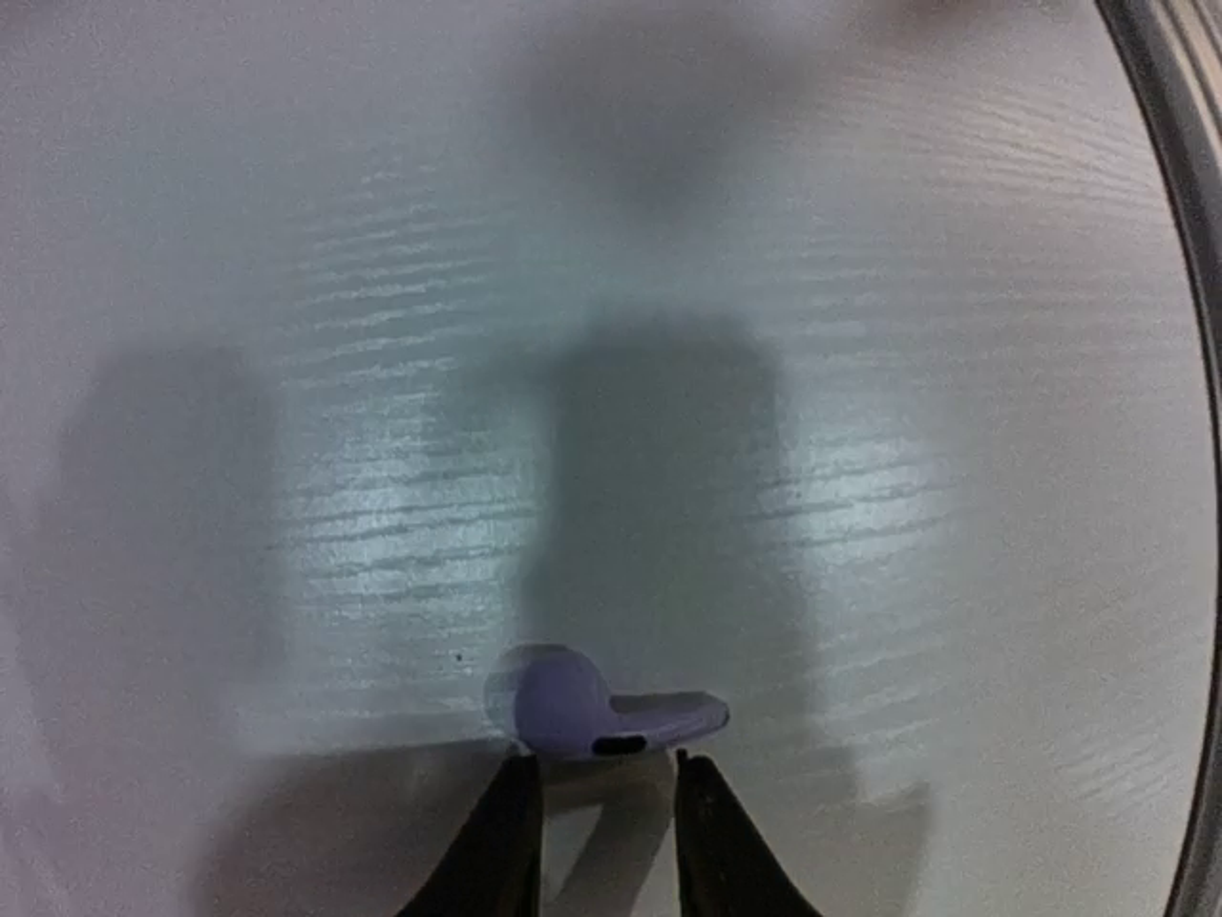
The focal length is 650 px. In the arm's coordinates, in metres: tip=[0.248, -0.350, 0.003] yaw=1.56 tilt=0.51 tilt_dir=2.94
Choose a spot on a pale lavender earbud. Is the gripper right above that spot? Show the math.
Pale lavender earbud: pixel (569, 717)
Where the gripper would land: (605, 780)
Offset right in the picture ~ -0.005 m
Offset up in the picture ~ 0.012 m
Picture right, in the arm's axes = (cos(yaw), sin(yaw)) = (cos(1.56), sin(1.56)) = (0.011, 1.000)
Picture up, in the arm's axes = (-sin(yaw), cos(yaw)) = (-1.000, 0.011)
Move = offset right * picture right + offset up * picture up = -0.005 * (0.011, 1.000) + 0.012 * (-1.000, 0.011) = (-0.012, -0.005) m
New position = tip + move = (0.248, -0.350) + (-0.012, -0.005) = (0.236, -0.355) m
Distance to move = sqrt((-0.012)**2 + (-0.005)**2) = 0.013 m
Lined up (within 0.02 m)? 0.013 < 0.02, so yes
